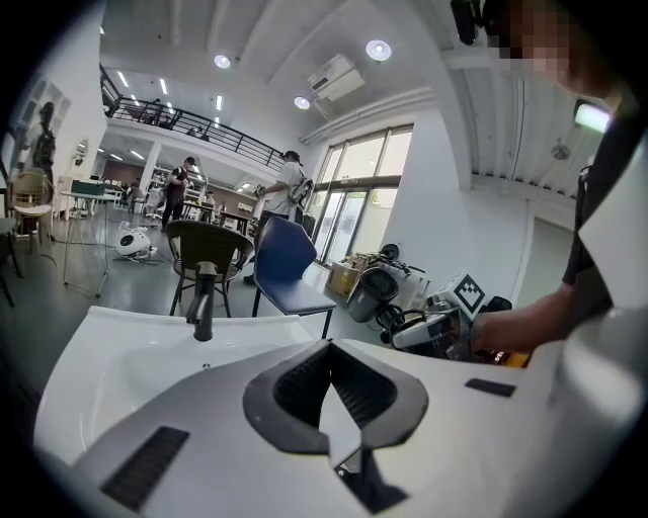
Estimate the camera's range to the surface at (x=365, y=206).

About 3.65 meters from the camera.

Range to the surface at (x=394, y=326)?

Its depth is about 0.23 meters.

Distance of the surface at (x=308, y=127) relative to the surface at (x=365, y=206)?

Looks like 4.12 meters.

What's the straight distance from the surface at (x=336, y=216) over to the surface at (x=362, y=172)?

I get 1.43 meters.

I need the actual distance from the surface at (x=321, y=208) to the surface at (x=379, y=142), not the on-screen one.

Approximately 2.64 meters.

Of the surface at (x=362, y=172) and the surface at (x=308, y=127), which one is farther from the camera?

The surface at (x=308, y=127) is more distant.

